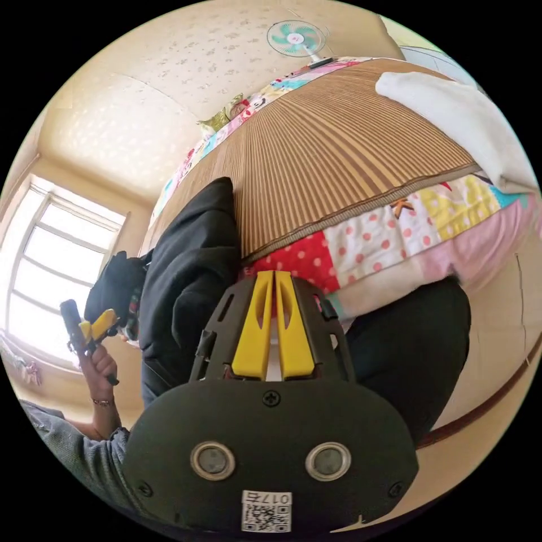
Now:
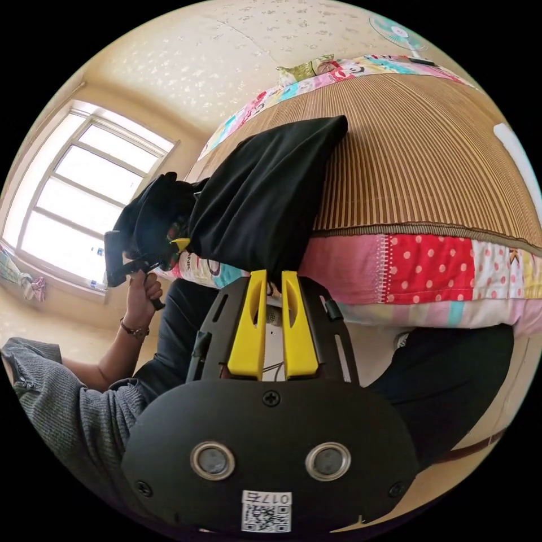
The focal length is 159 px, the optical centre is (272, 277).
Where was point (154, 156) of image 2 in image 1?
[110, 230]
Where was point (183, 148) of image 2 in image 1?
[134, 218]
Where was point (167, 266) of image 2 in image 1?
[136, 333]
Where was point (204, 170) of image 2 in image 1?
[152, 240]
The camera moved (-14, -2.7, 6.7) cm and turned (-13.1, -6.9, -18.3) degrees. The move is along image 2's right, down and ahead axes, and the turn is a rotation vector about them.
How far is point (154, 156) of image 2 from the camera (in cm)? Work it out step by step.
In image 1: (110, 230)
Lens distortion: too large to triangulate
Estimated depth ≈ 131.7 cm
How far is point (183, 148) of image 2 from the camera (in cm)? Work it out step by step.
In image 1: (134, 218)
Lens distortion: too large to triangulate
Estimated depth ≈ 136.5 cm
